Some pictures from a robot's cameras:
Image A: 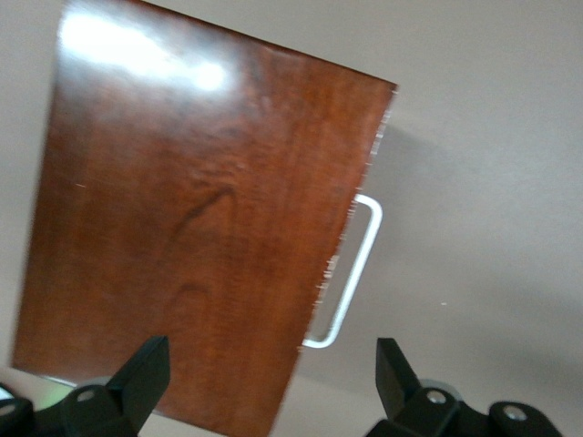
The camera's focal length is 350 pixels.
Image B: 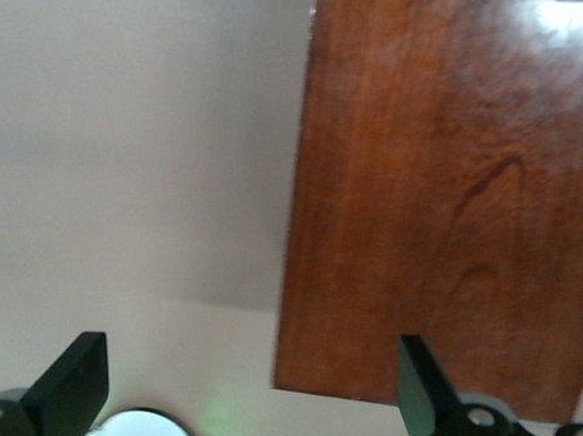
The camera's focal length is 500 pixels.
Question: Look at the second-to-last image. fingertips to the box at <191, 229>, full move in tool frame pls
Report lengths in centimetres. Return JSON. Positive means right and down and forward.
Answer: {"right_cm": -8, "down_cm": -5, "forward_cm": 13}

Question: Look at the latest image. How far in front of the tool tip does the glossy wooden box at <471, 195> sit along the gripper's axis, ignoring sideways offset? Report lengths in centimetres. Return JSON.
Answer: {"answer_cm": 20}

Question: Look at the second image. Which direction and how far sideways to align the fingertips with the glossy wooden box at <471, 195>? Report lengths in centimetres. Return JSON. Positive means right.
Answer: {"right_cm": 15}

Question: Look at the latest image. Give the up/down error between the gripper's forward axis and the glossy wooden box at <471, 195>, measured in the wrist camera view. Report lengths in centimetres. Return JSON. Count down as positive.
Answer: {"down_cm": -3}

